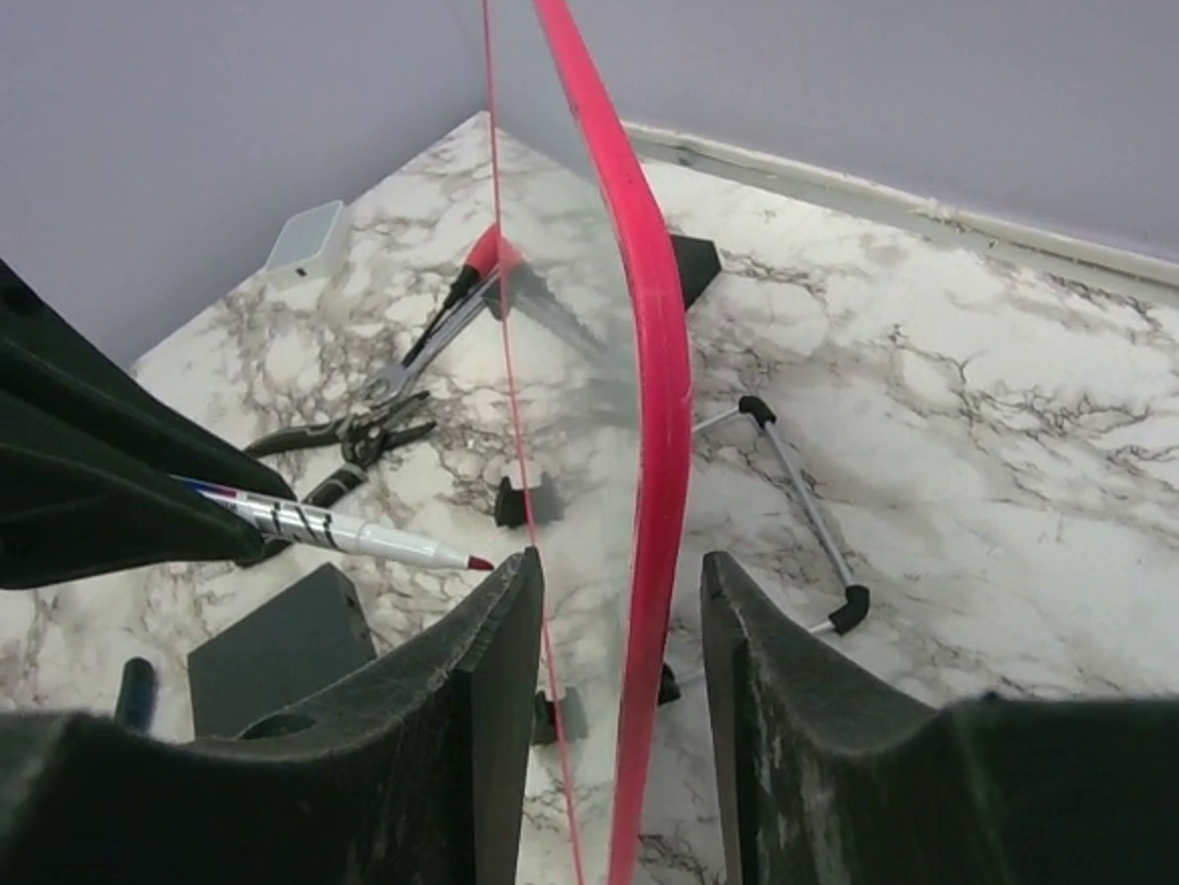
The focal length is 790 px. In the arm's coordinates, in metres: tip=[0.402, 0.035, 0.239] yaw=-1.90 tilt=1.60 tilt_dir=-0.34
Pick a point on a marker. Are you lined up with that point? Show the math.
Marker: at (289, 520)
Where the gripper would land if lowered straight down: (807, 880)
Offset right in the picture ~ -0.095 m
Offset up in the picture ~ 0.041 m
Picture right, in the arm's axes = (cos(yaw), sin(yaw)) = (cos(-1.90), sin(-1.90)) = (-0.323, -0.946)
Picture up, in the arm's axes = (-sin(yaw), cos(yaw)) = (0.946, -0.323)
Move = offset right * picture right + offset up * picture up = -0.095 * (-0.323, -0.946) + 0.041 * (0.946, -0.323) = (0.069, 0.077) m
Target = tip + move = (0.402, 0.035) + (0.069, 0.077) = (0.471, 0.112) m
Distance to move = sqrt(0.069**2 + 0.077**2) = 0.103 m
Lined up (within 0.02 m)? 0.103 >= 0.02, so no
